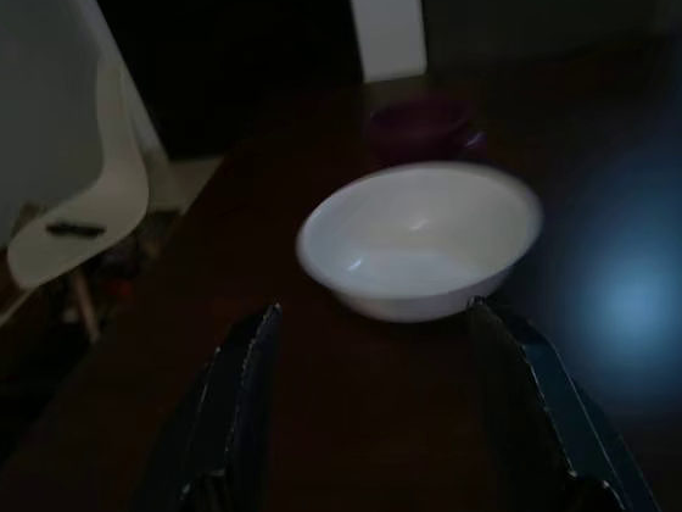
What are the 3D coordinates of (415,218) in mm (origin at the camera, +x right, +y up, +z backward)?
(55, 27, -368)

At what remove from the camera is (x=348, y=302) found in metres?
0.297

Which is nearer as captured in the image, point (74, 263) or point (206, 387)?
point (206, 387)

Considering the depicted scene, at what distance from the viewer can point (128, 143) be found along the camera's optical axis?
112.7 cm

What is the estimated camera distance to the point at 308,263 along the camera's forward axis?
0.310 m

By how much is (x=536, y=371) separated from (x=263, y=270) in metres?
0.321

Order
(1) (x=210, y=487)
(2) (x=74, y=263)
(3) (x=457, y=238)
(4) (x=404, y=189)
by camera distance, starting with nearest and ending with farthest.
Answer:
(1) (x=210, y=487) < (3) (x=457, y=238) < (4) (x=404, y=189) < (2) (x=74, y=263)

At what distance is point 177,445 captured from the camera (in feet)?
0.227

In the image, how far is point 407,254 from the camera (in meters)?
0.345

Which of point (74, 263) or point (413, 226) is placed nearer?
point (413, 226)

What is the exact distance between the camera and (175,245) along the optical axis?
0.450 metres

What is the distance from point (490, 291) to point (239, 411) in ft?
0.754

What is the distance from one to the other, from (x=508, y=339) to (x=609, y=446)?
0.024 meters

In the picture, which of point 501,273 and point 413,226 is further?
point 413,226

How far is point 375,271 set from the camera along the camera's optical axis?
0.332m

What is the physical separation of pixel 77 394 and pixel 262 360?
11.16 inches

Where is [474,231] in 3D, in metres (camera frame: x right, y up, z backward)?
(0.090, 0.017, -0.339)

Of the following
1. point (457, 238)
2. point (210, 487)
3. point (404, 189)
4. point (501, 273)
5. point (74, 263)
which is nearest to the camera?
point (210, 487)

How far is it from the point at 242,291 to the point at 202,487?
307 mm

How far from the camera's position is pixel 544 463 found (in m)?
0.072

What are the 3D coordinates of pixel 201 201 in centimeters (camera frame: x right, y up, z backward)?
(-14.5, 5.7, -52.0)

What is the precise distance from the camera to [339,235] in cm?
34.8

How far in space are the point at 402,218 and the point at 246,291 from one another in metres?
0.126
